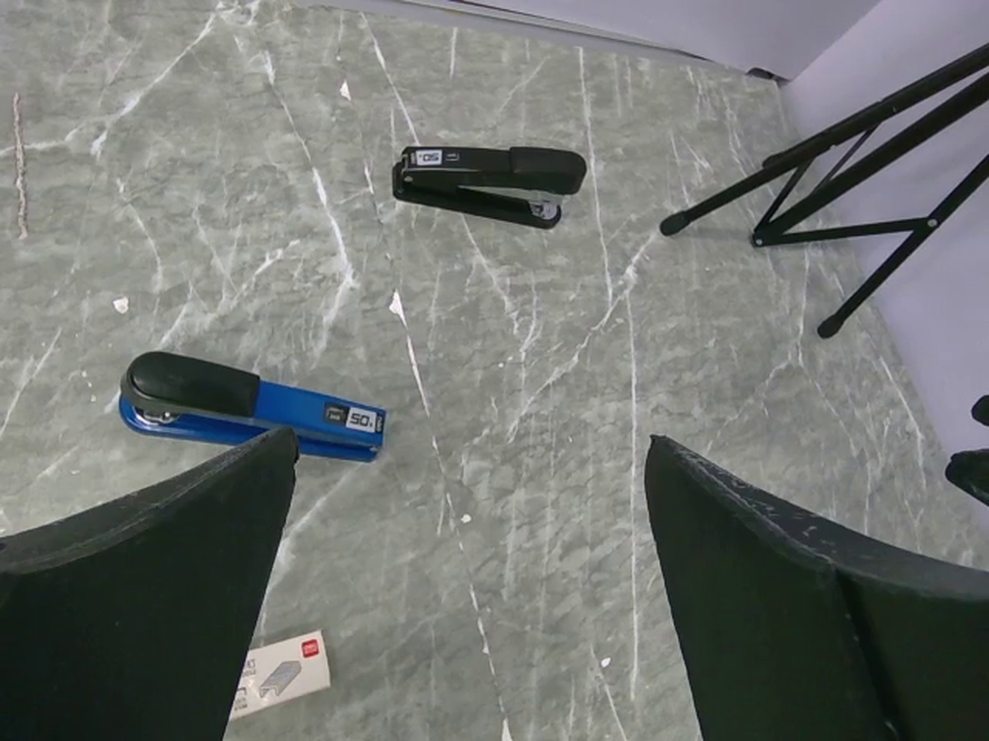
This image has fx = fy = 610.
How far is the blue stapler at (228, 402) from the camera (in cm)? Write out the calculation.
True size ≈ 14.3 cm
Endpoints: (121, 389), (383, 423)
Size in pixels = √((383 − 121)² + (423 − 389)²) = 264 px
Distance = focal length × true size / size in pixels = 610 × 14.3 / 264 = 33.0 cm
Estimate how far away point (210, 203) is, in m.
0.416
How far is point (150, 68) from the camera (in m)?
0.431
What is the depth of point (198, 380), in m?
0.317
